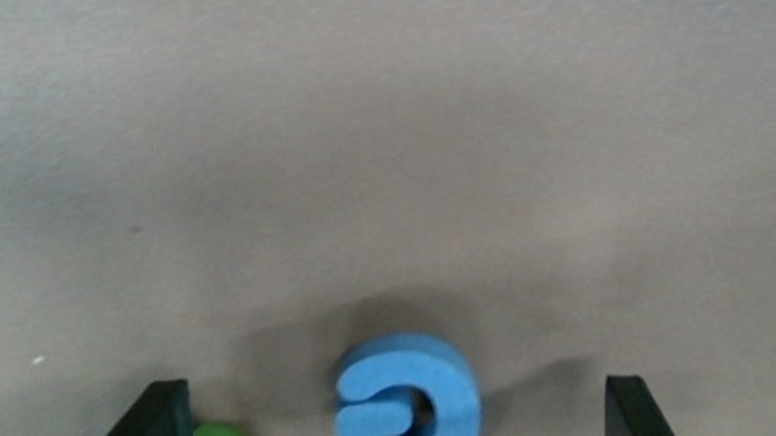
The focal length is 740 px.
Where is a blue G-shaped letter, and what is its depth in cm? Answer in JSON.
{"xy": [406, 387], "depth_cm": 16.1}
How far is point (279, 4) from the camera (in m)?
0.148
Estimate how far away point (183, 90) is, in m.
0.151
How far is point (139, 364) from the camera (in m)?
0.161
